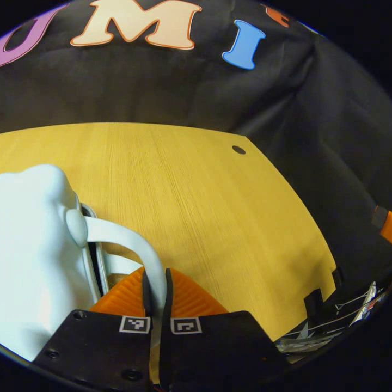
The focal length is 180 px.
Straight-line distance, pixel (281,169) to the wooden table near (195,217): 78.9 centimeters.
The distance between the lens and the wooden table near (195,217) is 34.0 centimeters.
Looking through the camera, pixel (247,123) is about 70.3 centimeters away.
